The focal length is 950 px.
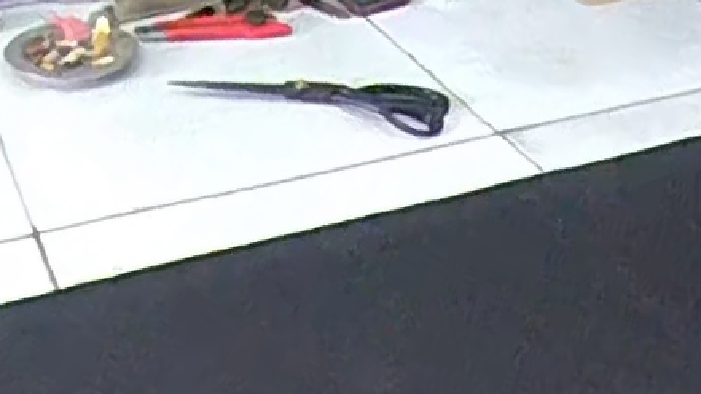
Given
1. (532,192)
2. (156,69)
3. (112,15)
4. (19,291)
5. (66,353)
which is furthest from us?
(112,15)

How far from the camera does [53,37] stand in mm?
864

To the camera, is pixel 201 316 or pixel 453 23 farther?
pixel 453 23

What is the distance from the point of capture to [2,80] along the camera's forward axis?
0.825m

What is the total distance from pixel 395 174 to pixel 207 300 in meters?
0.245

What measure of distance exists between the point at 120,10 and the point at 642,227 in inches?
21.11

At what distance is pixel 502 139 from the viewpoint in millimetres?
809

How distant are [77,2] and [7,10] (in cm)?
7.3

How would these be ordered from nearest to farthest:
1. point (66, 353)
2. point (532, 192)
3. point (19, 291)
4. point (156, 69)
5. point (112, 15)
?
point (66, 353)
point (19, 291)
point (532, 192)
point (156, 69)
point (112, 15)

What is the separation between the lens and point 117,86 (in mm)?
833

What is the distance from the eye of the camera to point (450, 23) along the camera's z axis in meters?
1.019

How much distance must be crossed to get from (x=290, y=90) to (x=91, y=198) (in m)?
0.192

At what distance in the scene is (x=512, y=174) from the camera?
2.629ft

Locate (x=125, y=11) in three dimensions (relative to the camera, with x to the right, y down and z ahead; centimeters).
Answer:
(-22.2, -18.2, 93.8)

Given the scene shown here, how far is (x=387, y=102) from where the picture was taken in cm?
82.0

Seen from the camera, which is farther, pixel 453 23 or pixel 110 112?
pixel 453 23

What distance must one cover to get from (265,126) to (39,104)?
0.643 ft

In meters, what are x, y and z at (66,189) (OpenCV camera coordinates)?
(-0.237, -0.007, 0.789)

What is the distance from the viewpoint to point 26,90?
0.822m

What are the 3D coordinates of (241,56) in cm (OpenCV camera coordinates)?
(-10.3, -13.2, 89.6)

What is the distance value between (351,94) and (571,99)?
312 millimetres

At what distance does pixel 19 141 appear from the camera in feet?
2.583

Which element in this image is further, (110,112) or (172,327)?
(110,112)
